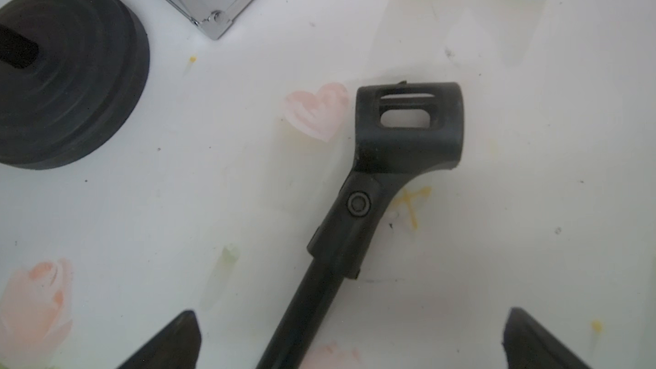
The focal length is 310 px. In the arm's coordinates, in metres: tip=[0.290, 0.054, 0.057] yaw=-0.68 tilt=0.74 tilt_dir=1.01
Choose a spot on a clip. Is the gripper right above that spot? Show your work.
Clip: pixel (347, 241)
Spot straight below the gripper: (363, 295)
Offset right in the image ≈ -0.005 m
Offset up in the image ≈ 0.023 m
Image right, in the arm's axes = (cos(yaw), sin(yaw)) = (cos(-0.68), sin(-0.68)) = (0.778, -0.629)
Image up, in the arm's axes = (-sin(yaw), cos(yaw)) = (0.629, 0.778)
Move = offset right * image right + offset up * image up = -0.005 * (0.778, -0.629) + 0.023 * (0.629, 0.778) = (0.011, 0.021) m
Goal = tip + move = (0.290, 0.054) + (0.011, 0.021) = (0.301, 0.075) m
Distance to move = sqrt(0.011^2 + 0.021^2) = 0.024 m
Lined up (within 0.02 m)? 0.024 >= 0.02, so no
